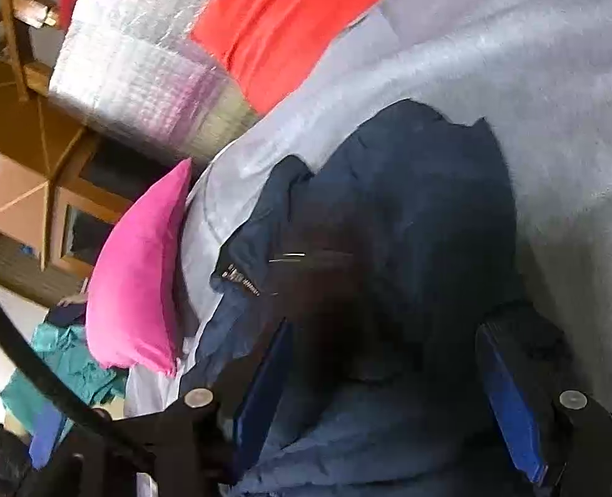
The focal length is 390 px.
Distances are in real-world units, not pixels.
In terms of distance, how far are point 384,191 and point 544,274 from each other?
0.342 feet

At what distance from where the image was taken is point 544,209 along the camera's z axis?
0.571 feet

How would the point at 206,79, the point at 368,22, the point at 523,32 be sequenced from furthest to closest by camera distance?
the point at 206,79 → the point at 368,22 → the point at 523,32

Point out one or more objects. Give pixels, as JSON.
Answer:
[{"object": "navy garment", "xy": [405, 219]}]

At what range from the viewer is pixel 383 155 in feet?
0.775

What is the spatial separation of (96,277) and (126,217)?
14.3 centimetres

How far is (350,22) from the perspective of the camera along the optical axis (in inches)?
20.61

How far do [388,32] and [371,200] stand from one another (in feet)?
0.875

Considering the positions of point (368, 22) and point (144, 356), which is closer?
point (368, 22)

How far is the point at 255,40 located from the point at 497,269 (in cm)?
65.9

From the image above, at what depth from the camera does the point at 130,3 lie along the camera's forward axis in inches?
27.35

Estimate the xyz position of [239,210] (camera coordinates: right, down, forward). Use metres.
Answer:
(-0.101, -0.055, 0.576)

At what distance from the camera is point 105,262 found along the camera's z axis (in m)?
0.691

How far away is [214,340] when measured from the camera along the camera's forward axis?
44.8cm

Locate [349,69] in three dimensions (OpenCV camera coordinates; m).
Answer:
(0.046, -0.214, 0.422)

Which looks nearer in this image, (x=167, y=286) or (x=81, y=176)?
(x=167, y=286)

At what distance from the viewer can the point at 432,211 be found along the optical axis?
0.610 ft

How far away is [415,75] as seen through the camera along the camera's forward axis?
11.65 inches
